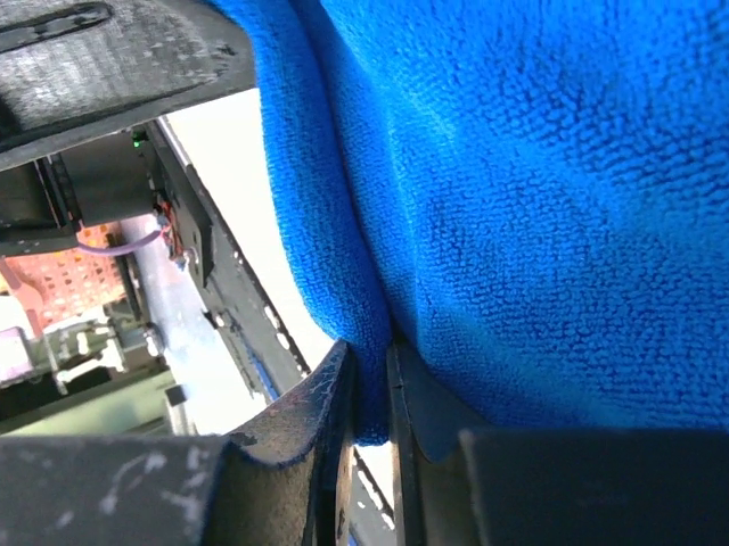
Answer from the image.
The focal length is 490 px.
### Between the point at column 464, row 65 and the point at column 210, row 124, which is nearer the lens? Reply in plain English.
It's the point at column 464, row 65.

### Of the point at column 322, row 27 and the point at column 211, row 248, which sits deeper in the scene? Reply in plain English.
I think the point at column 211, row 248.

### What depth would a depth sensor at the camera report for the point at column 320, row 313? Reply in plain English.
Roughly 132 millimeters.

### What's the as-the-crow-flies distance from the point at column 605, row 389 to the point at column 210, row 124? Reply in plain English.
Approximately 247 millimeters.

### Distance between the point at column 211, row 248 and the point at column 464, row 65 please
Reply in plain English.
That's roughly 285 millimeters.

